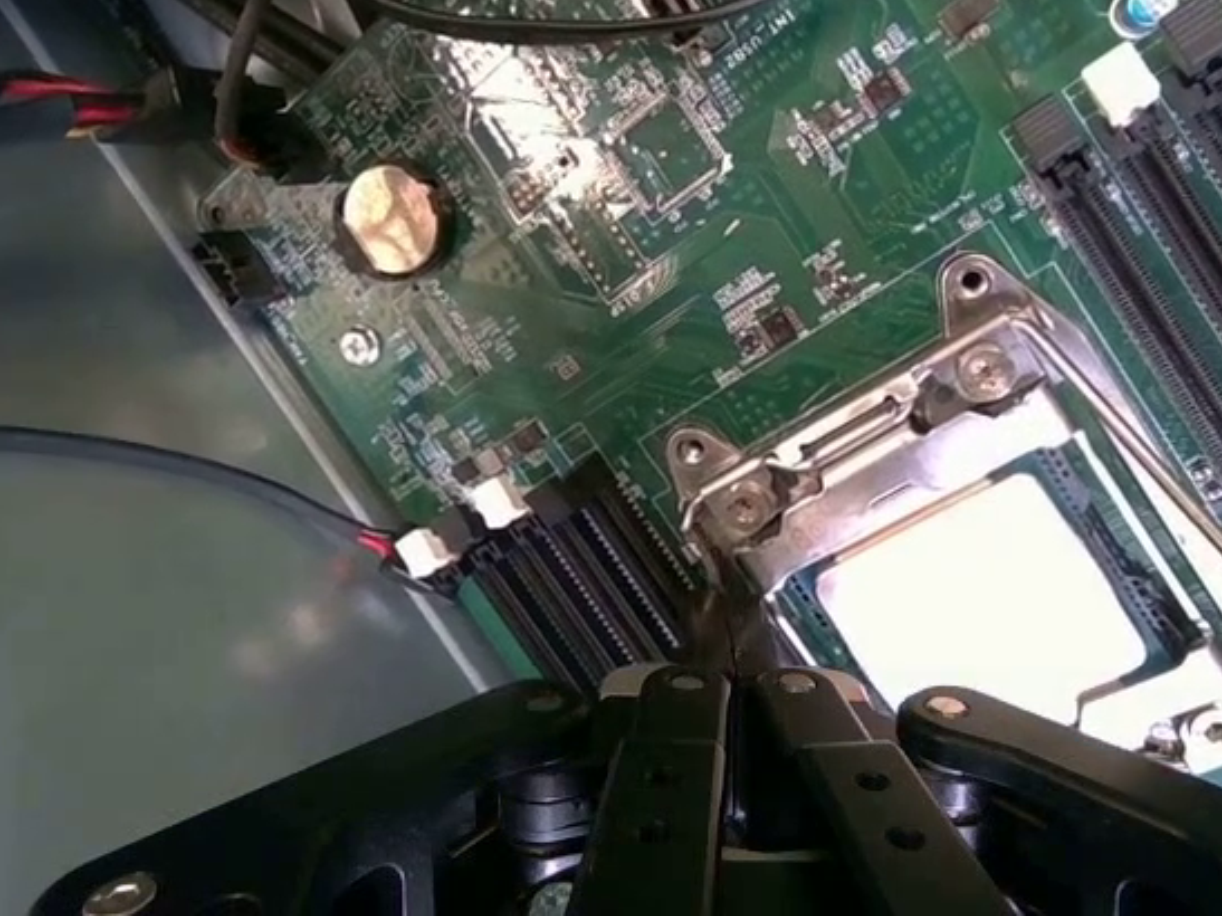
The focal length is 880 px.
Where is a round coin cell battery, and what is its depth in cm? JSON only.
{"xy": [394, 222], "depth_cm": 16.3}
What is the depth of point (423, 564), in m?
0.164
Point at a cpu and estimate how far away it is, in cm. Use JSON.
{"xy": [981, 593], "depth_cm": 14.5}
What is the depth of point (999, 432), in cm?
13.9
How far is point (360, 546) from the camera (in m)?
0.176
